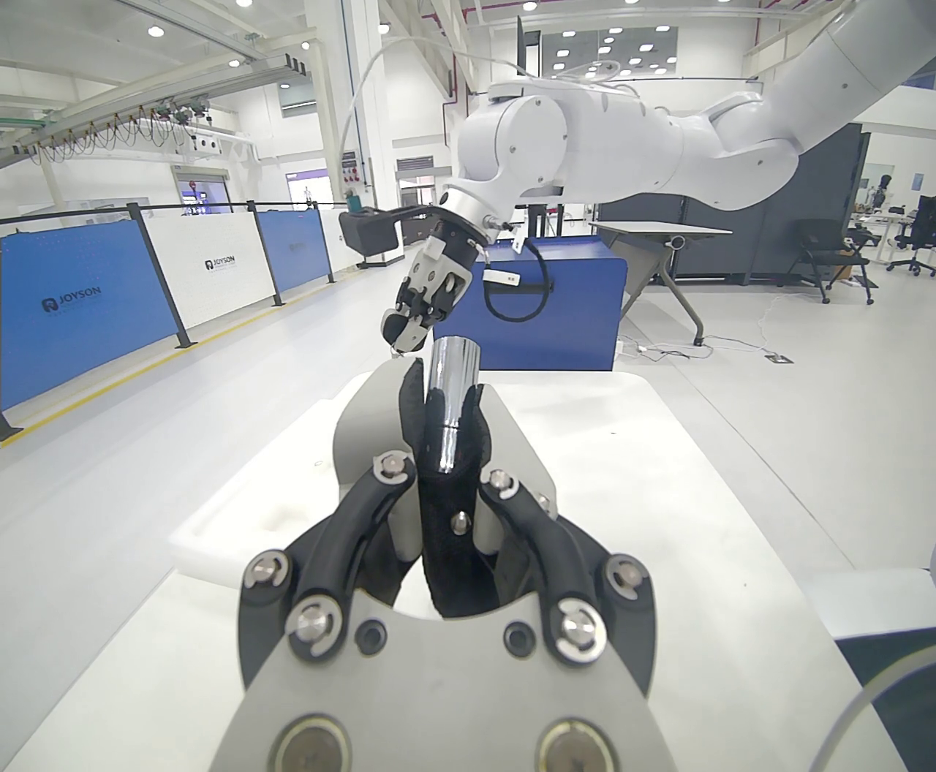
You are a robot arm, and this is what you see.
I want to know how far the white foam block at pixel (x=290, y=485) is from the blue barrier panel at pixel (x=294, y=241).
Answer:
The distance is about 498 centimeters.
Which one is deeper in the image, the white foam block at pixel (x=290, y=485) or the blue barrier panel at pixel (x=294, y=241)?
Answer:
The blue barrier panel, I'd say.
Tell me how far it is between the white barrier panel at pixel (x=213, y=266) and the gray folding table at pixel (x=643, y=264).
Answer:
About 381 centimeters.
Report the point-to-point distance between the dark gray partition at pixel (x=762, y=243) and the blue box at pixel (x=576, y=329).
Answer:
Estimated: 412 centimeters.
